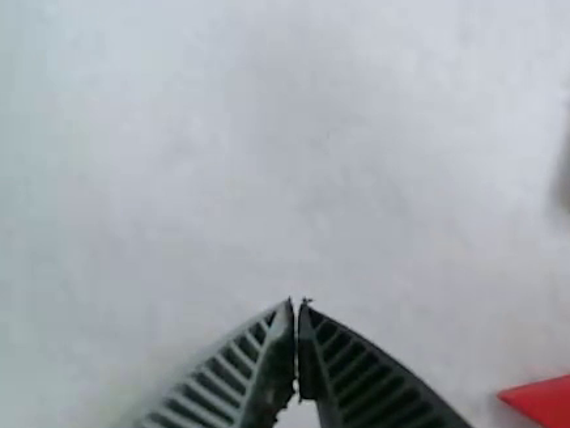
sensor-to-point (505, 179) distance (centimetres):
15
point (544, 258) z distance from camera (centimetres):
15
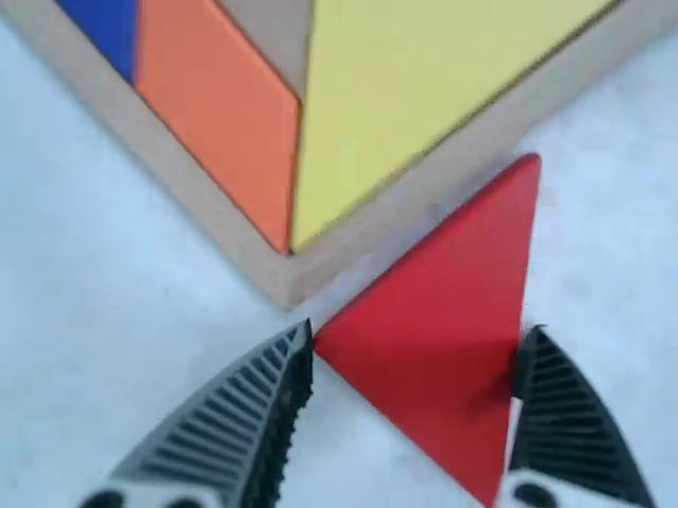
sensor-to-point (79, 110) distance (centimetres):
12
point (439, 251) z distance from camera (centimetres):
12
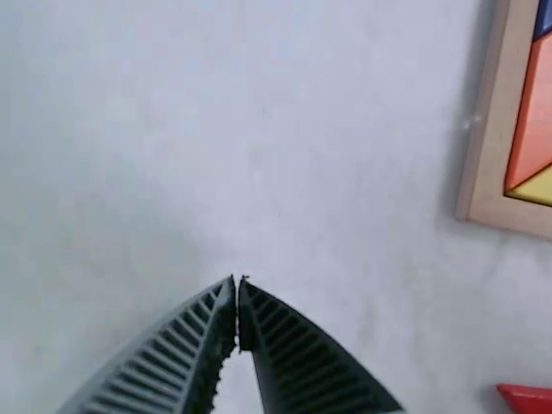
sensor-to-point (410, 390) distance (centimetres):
15
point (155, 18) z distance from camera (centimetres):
14
